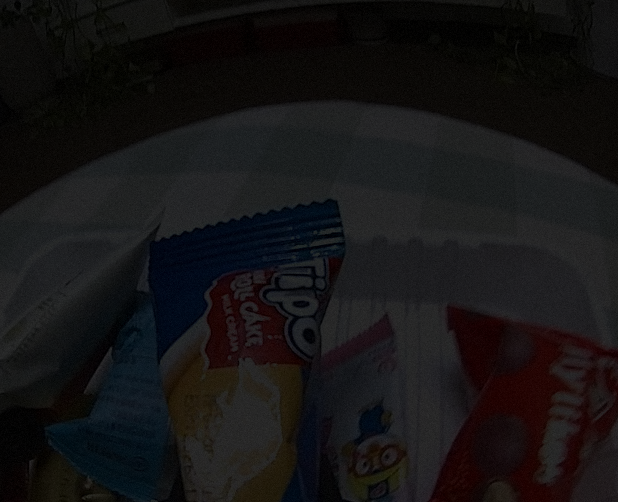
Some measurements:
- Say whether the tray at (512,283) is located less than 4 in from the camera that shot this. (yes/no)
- no
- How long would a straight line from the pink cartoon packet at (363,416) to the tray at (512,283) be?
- I'd say 3.7 in.
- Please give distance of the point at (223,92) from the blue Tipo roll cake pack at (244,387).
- The distance is about 64.1 in.
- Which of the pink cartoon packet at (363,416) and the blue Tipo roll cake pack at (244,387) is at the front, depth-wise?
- The blue Tipo roll cake pack is nearer the lens.
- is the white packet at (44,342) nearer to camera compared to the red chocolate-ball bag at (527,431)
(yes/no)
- no
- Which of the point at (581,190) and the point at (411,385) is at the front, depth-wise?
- Closer: the point at (411,385)
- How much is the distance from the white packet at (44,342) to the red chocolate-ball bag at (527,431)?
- Close to 5.9 in.
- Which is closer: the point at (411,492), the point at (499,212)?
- The closer one is the point at (411,492).
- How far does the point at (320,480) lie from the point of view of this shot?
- That's 3.8 in.
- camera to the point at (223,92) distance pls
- Estimated at 62.1 in.
